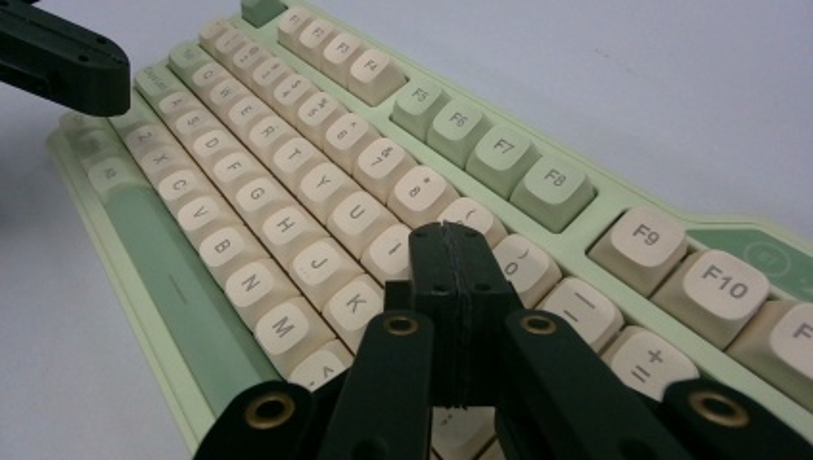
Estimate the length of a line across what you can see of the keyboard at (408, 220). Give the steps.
True span ≈ 21.6 cm
Edges: (86, 225), (726, 217)
Span in pixels = √((726 - 86)² + (225 - 217)²) = 640 px
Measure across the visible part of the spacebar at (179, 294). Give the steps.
True span ≈ 1.7 cm
Edges: (157, 308), (209, 278)
Span in pixels = √((209 - 157)² + (308 - 278)²) = 60 px
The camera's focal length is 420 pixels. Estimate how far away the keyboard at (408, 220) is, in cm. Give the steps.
Distance from the camera = focal length · true span / span in pixels = 420 · 21.6 / 640 = 14.2 cm
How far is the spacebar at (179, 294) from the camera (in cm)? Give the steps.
Distance from the camera = focal length · true span / span in pixels = 420 · 1.7 / 60 = 11.9 cm
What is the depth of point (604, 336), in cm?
9.7
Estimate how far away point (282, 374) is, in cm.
11.1
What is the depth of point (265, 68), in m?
0.18
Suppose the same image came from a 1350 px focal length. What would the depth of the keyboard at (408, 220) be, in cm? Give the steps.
Distance from the camera = focal length · true span / span in pixels = 1350 · 21.6 / 640 = 45.6 cm
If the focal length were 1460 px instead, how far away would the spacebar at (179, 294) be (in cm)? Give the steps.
Distance from the camera = focal length · true span / span in pixels = 1460 · 1.7 / 60 = 41.4 cm
